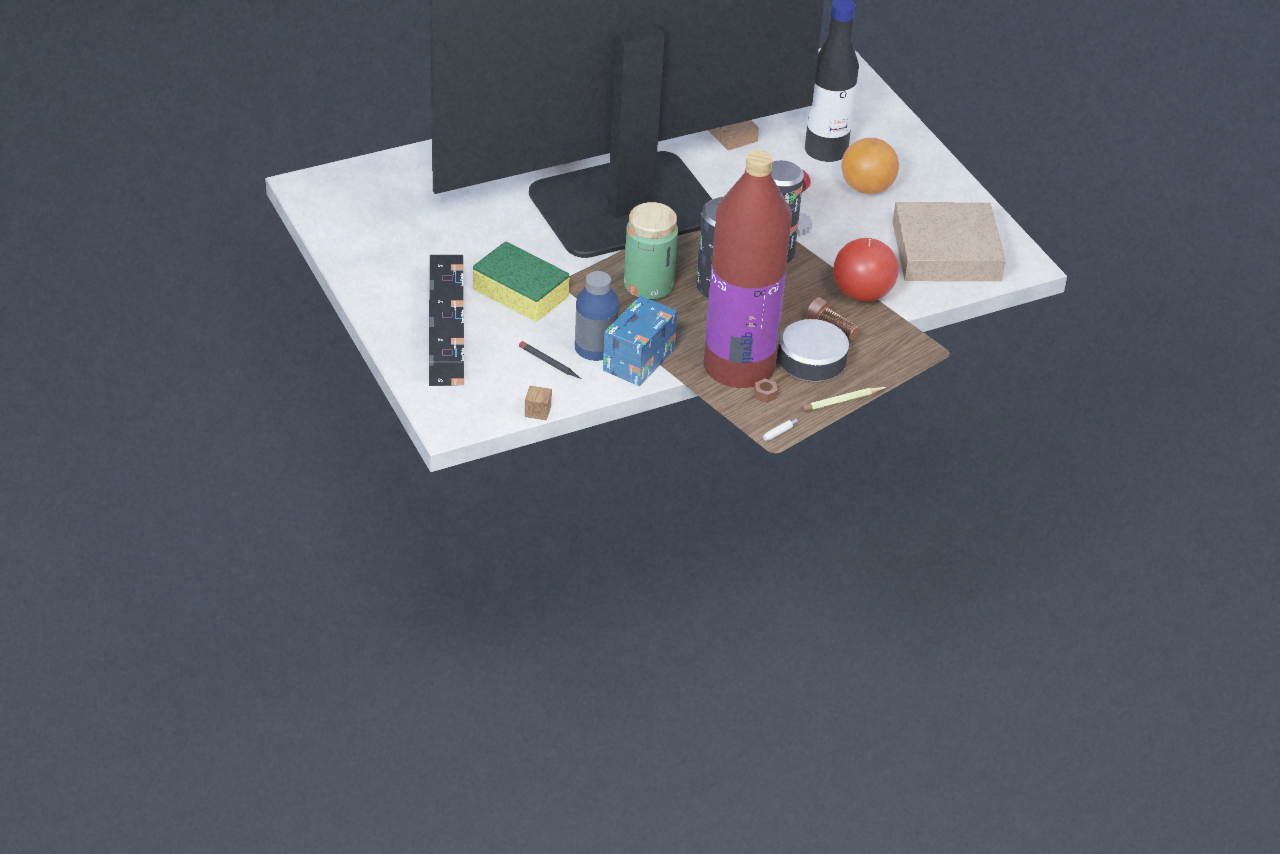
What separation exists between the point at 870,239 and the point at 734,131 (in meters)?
0.351

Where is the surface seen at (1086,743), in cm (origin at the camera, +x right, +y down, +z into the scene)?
(63.5, 45.0, 345.9)

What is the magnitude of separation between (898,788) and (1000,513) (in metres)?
0.593

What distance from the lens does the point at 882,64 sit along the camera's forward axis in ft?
15.475

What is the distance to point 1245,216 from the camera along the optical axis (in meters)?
4.406

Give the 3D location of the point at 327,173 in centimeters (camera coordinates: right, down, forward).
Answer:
(-41.5, -33.6, 322.6)

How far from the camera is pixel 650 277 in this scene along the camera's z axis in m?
3.029

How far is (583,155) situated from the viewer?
10.203 feet

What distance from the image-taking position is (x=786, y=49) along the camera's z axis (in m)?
3.144

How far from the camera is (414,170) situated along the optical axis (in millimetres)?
3240

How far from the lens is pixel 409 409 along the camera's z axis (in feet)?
9.476

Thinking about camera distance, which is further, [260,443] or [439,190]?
[260,443]

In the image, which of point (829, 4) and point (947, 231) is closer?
point (947, 231)

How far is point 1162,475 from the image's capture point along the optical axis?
12.738 feet

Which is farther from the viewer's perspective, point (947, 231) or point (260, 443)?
point (260, 443)

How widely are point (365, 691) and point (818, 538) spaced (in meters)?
0.749

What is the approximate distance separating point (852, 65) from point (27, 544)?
4.717 feet

